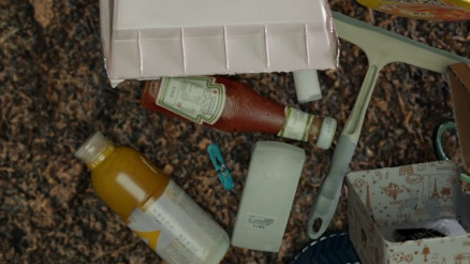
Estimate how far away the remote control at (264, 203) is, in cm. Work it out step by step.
Edge pixels: (281, 141), (253, 250)
Actual span across the line of sight ≈ 12.2 cm
Span in the image = √((281 − 253)² + (250 − 141)²) = 113 px
Focal length ≈ 980 px
Depth = focal length × actual span ÷ span in the image = 980 × 12.2 ÷ 113 = 105.8 cm
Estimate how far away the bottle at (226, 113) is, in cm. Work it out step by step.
Edge pixels: (146, 84), (335, 133)
Actual span across the line of sight ≈ 20.8 cm
Span in the image = √((335 − 146)² + (133 − 84)²) = 195 px
Depth = focal length × actual span ÷ span in the image = 980 × 20.8 ÷ 195 = 104.5 cm
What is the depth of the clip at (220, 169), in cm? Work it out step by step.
Edge pixels: (210, 143), (230, 191)
Actual span across the line of sight ≈ 5.7 cm
Span in the image = √((230 − 210)² + (191 − 143)²) = 52 px
Depth = focal length × actual span ÷ span in the image = 980 × 5.7 ÷ 52 = 107.4 cm
